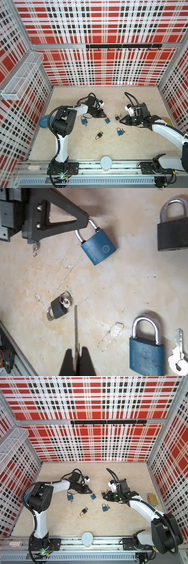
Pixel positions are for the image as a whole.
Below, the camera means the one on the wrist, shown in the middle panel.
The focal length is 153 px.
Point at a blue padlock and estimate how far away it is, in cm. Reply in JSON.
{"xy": [99, 247], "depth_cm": 21.0}
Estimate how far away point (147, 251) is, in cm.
18.4
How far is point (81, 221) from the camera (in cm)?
20.1
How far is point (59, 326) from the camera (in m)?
0.29
